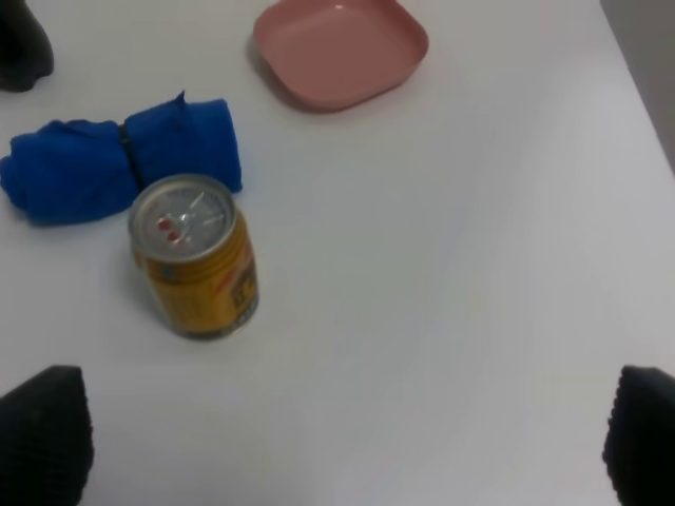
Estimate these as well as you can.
The Euclidean distance from the can seen at (195, 257) to pixel (203, 420) measures 4.1 inches.
Given pixel (71, 168) and pixel (493, 440), the farther one from the lens is pixel (71, 168).
In camera coordinates, pixel (203, 420) has a depth of 15.0 inches.
